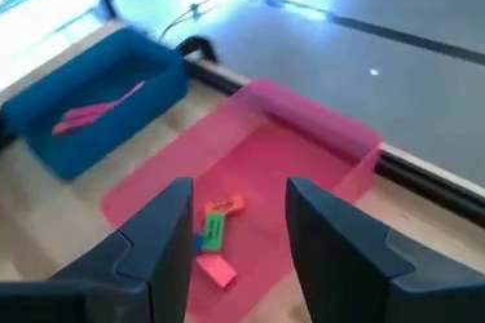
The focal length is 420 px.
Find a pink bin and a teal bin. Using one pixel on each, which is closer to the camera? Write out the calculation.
Pink bin: pixel (269, 138), depth ≈ 55.2 cm
Teal bin: pixel (126, 61), depth ≈ 77.4 cm
Compare the depths: 55.2 < 77.4
Closer: pink bin
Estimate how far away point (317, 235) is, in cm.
8.3
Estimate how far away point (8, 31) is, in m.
3.381
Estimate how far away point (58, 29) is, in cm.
321.5
